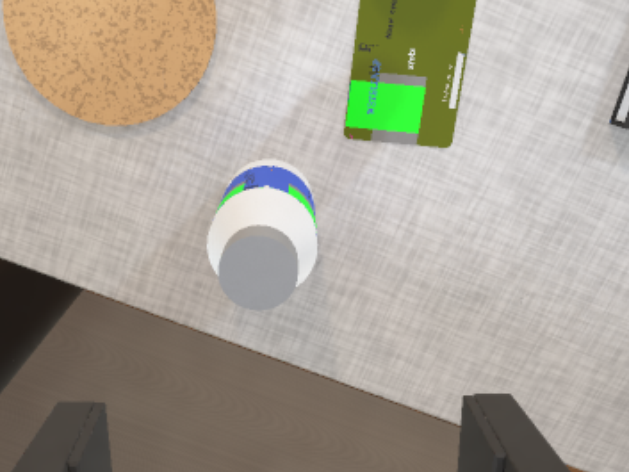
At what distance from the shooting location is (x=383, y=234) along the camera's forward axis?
0.334m

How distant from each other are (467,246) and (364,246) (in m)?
0.054

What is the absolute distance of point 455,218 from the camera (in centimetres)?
33.2

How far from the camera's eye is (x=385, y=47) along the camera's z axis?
302mm

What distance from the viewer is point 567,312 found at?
351 mm

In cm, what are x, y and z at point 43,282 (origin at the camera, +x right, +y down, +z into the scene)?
(-24.6, 4.2, 56.5)

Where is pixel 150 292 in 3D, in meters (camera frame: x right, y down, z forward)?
(-0.089, 0.031, 0.342)

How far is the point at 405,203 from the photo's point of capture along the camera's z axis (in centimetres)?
32.9

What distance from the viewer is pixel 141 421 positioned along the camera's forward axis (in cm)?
77.4

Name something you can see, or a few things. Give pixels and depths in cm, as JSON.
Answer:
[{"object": "coaster", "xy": [109, 13], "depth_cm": 29.0}, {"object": "card", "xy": [410, 50], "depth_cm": 30.3}, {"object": "bottle", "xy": [264, 234], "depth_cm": 23.4}]

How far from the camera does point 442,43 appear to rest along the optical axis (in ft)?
0.992

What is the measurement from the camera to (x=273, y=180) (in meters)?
0.278

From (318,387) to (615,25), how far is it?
0.802 metres
